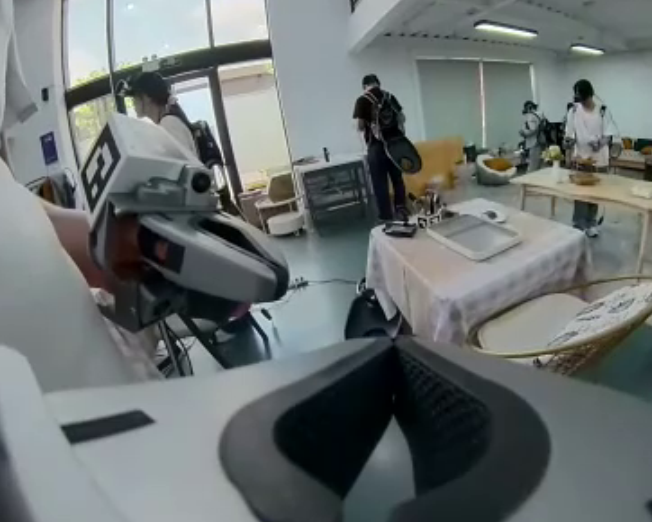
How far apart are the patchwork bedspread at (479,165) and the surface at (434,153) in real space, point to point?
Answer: This image doesn't seem to have a patchwork bedspread in it.
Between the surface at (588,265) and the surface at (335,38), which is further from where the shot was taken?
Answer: the surface at (335,38)
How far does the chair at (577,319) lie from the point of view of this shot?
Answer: roughly 0.50 m
